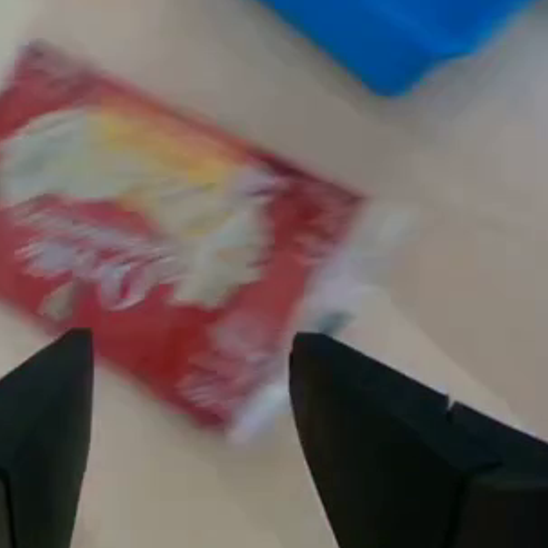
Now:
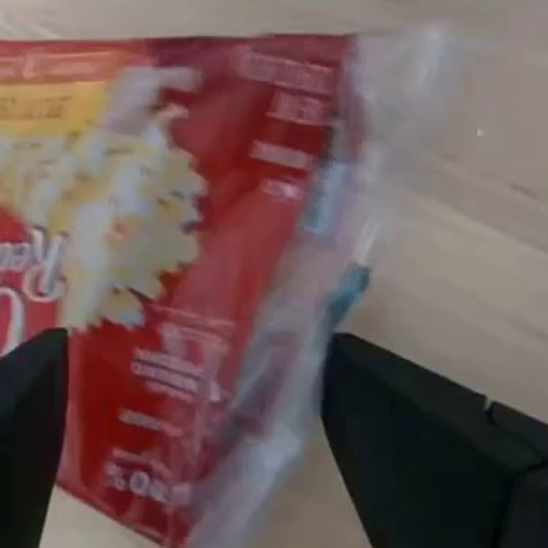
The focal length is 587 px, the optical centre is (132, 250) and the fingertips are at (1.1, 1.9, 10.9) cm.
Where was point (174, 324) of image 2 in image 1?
[238, 314]
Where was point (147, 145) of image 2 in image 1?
[242, 212]
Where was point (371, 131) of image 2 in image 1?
[362, 242]
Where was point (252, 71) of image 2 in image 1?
[312, 197]
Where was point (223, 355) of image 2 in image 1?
[265, 337]
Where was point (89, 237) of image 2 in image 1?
[202, 254]
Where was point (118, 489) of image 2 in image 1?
[185, 397]
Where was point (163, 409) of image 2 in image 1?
[220, 359]
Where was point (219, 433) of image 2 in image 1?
[254, 379]
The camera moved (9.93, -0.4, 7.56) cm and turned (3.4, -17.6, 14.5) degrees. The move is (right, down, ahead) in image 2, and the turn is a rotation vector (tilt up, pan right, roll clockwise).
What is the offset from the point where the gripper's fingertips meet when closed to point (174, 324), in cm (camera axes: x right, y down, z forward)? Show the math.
In image 1: (238, 314)
Lens distortion: small
Corrected for the turn = (238, 314) rotated by (-3.4, 17.6, -14.5) degrees = (461, 302)
Disparity in x = 461 - 174 = 287 px
Pixels from centre = 461 - 132 = 329 px
Depth = (focal length · move right - pixels from centre · move ahead) / disparity = (587 · 9.93 - 329 · 7.56) / 287 = (5828.91 - 2487.24) / 287 = 3341.67 / 287 = 11.6 cm
Right of the camera = (x - centre x) · depth / focal length = (174 - 132) · 11.6 / 587 = 0.8 cm
Down from the camera = (y - centre y) · depth / focal length = (324 - 250) · 11.6 / 587 = 1.5 cm
From the fingertips = (right, down, depth) - fingertips = (0.8, 1.5, 11.6) - (1.1, 1.9, 10.9) = (-0.3, -0.4, 0.7) cm
Between the fingers? maybe
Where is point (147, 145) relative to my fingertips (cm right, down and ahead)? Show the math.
In image 1: (242, 212)
Lens distortion: small
Corrected for the turn = (242, 212) rotated by (-3.4, 17.6, -14.5) degrees = (433, 191)
Disparity in x = 433 - 147 = 286 px
Pixels from centre = 433 - 132 = 301 px
Depth = (focal length · move right - pixels from centre · move ahead) / disparity = (587 · 9.93 - 301 · 7.56) / 286 = (5828.91 - 2275.56) / 286 = 3553.35 / 286 = 12.4 cm
Right of the camera = (x - centre x) · depth / focal length = (147 - 132) · 12.4 / 587 = 0.3 cm
Down from the camera = (y - centre y) · depth / focal length = (145 - 250) · 12.4 / 587 = -2.2 cm
From the fingertips = (right, down, depth) - fingertips = (0.3, -2.2, 12.4) - (1.1, 1.9, 10.9) = (-0.8, -4.1, 1.5) cm
Between the fingers? no
